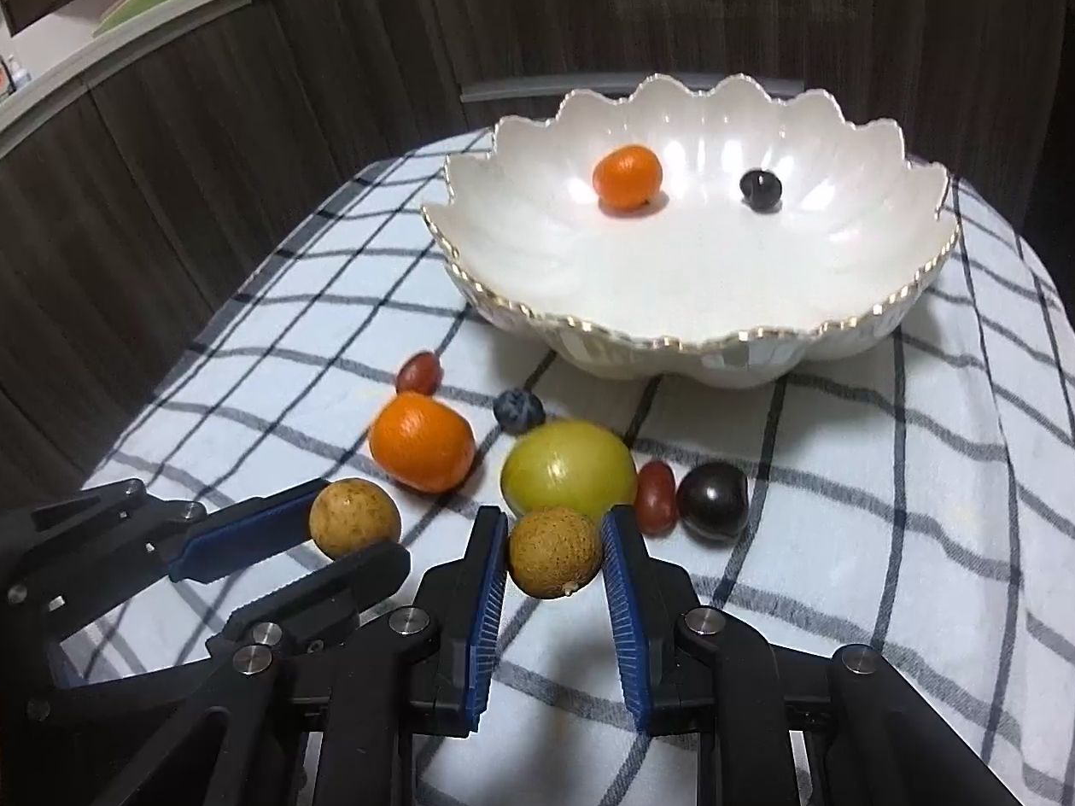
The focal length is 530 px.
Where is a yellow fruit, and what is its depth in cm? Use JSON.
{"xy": [553, 547], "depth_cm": 10.8}
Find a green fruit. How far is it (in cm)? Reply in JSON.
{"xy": [568, 463], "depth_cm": 16.9}
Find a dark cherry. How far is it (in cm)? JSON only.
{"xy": [715, 509], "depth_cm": 17.2}
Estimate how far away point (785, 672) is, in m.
0.067
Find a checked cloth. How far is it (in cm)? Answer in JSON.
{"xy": [937, 509], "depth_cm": 16.2}
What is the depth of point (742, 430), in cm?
21.3
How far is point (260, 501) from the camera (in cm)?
13.2
